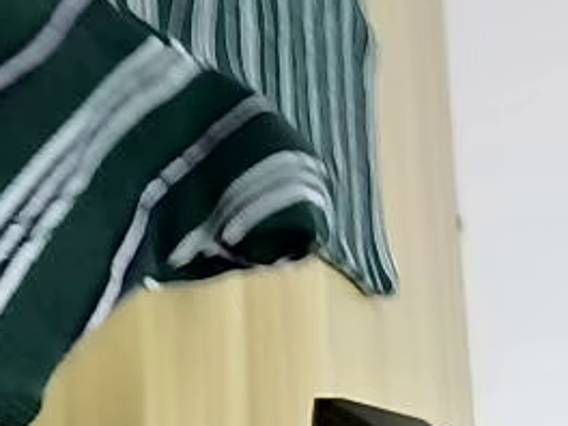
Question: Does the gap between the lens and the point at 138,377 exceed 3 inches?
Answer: yes

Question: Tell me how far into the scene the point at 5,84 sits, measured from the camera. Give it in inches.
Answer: Somewhere near 4 inches.

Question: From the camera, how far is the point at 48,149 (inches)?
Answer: Looks like 4 inches.

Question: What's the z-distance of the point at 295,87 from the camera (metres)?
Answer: Somewhere near 0.26 metres.

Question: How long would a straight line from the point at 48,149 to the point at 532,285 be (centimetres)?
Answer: Around 59 centimetres.

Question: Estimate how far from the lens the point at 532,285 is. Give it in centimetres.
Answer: Depth: 63 centimetres.

